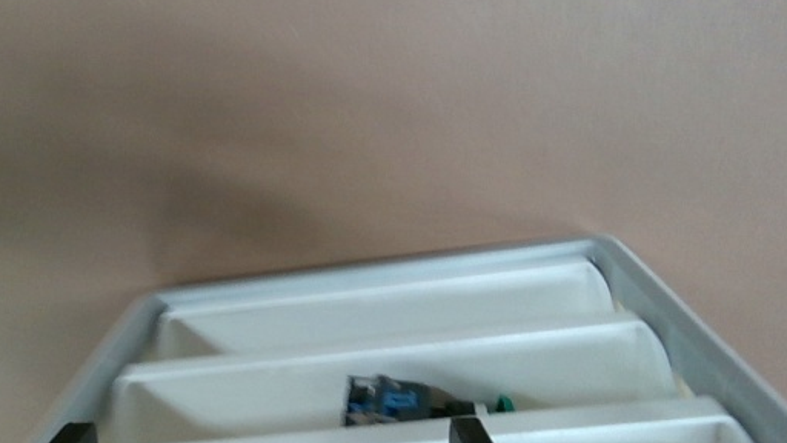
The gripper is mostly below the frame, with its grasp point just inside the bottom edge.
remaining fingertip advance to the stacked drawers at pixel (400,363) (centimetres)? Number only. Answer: 11
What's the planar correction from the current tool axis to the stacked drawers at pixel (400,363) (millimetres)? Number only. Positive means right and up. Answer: 51, -21
